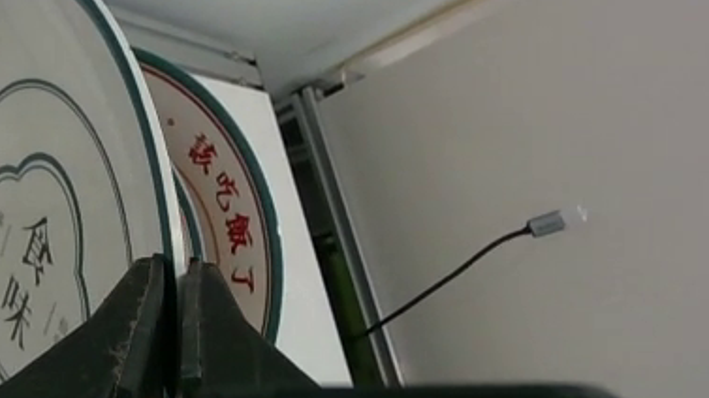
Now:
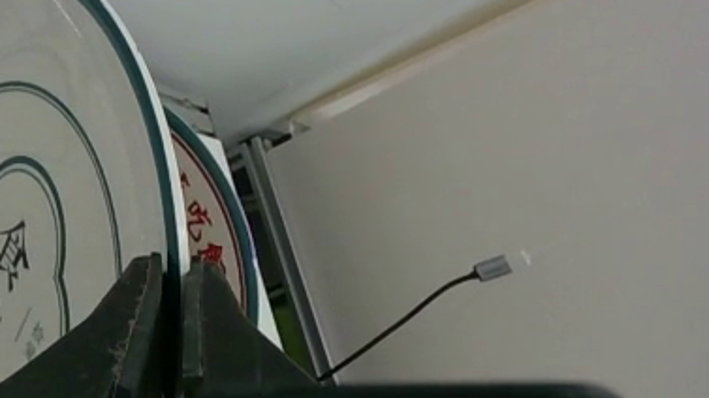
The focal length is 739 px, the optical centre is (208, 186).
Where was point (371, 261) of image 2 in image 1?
[422, 214]
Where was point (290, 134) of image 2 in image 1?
[342, 83]
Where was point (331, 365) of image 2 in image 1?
[381, 316]
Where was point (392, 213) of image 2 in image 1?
[444, 165]
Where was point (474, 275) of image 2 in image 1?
[527, 230]
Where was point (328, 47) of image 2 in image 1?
out of view
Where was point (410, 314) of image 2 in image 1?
[460, 268]
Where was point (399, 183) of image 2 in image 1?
[452, 134]
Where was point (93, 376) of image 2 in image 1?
on the gripper
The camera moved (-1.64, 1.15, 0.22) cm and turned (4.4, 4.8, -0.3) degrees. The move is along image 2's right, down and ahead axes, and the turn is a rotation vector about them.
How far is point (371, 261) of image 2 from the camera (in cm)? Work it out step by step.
Match in image 1: (422, 214)
Lens distortion: small
Corrected for the turn = (422, 214) rotated by (-4.4, -4.8, 0.3) degrees = (357, 271)
Shift in x = 357 - 371 = -14 px
Pixels from centre = 357 - 208 = 149 px
Depth = (focal length * move right - pixels from centre * move ahead) / shift = (739 * (-1.64) - 149 * 0.22) / (-14) = (-1211.96 - 32.78) / (-14) = -1244.74 / (-14) = 88.9 cm
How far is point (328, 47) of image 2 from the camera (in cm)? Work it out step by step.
Match in image 1: out of view, so can't triangulate
Estimated depth ~ 81.2 cm
